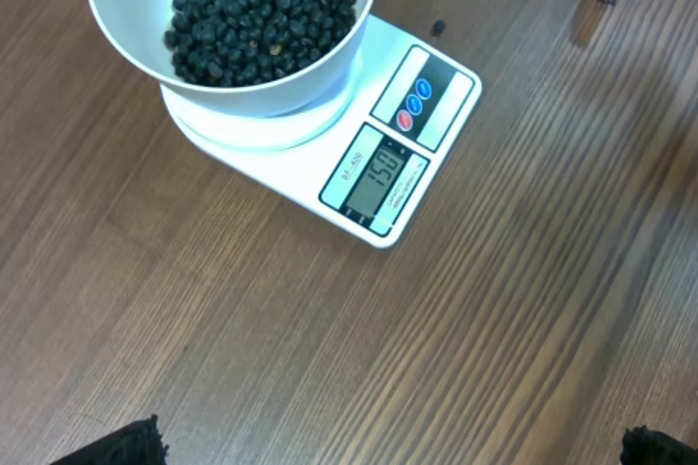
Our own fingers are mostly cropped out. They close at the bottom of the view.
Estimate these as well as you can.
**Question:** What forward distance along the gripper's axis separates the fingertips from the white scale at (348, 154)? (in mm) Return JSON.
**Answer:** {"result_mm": 278}

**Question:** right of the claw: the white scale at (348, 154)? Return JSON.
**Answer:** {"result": false}

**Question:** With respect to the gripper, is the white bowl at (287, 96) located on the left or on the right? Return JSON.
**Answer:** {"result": "left"}

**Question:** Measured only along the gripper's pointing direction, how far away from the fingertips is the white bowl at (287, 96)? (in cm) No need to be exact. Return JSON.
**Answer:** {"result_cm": 23}

